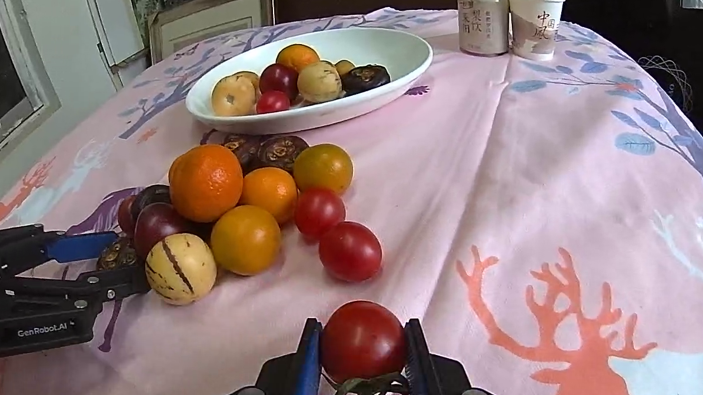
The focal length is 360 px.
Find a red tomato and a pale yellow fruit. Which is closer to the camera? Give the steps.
Red tomato: at (363, 337), depth ~ 10.9 cm
Pale yellow fruit: at (180, 263), depth ~ 16.2 cm
Compare the depths: 10.9 < 16.2
Closer: red tomato
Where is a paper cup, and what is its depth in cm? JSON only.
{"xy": [536, 11], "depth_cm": 31.5}
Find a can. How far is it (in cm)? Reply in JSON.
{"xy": [480, 3], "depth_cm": 34.0}
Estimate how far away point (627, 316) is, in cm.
13.9
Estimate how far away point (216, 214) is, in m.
0.185
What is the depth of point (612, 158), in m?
0.208
